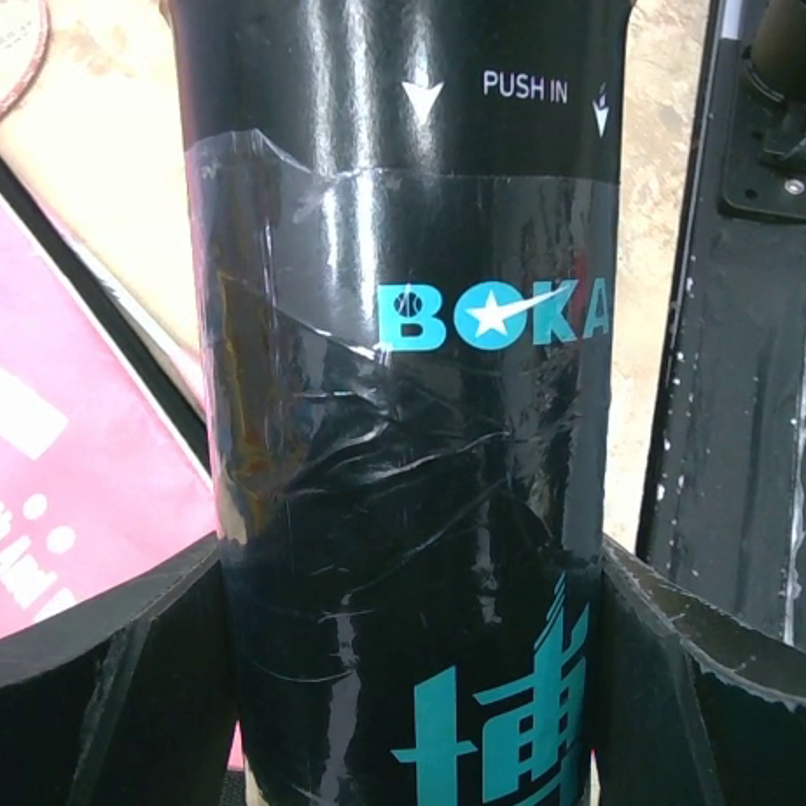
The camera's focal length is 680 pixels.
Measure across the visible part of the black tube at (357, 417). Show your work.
Real size ~ 5.6 cm
Edge pixels: (208, 417), (607, 417)
Apparent size = 607 - 208 = 399 px
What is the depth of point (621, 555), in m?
0.12
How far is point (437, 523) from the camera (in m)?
0.09
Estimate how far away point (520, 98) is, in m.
0.08
